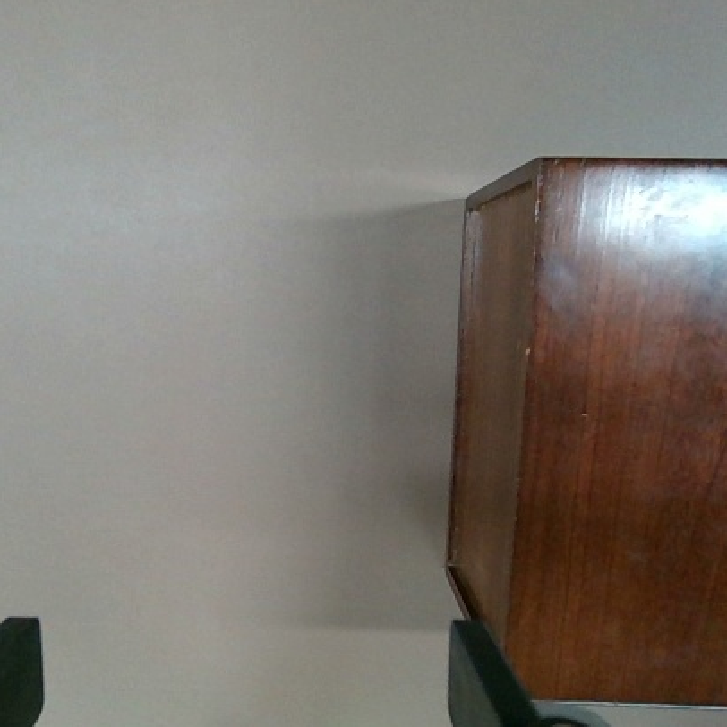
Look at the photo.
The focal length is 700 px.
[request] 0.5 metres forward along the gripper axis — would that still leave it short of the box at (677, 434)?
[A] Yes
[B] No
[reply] [B] No
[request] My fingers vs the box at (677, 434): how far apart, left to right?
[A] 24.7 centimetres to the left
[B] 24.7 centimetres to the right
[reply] [B] 24.7 centimetres to the right
